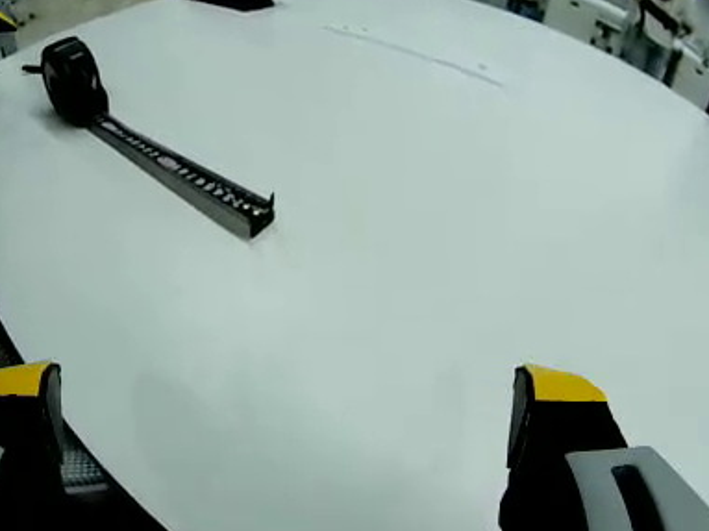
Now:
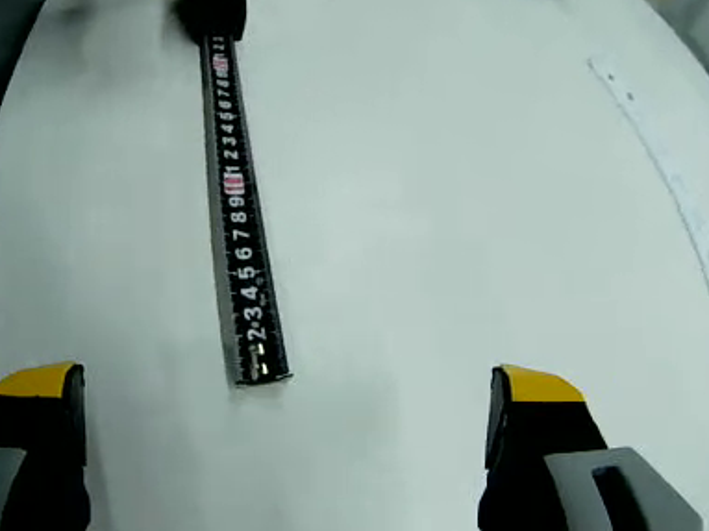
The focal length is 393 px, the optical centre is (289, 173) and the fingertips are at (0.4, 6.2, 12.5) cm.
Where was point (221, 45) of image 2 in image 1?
[104, 118]
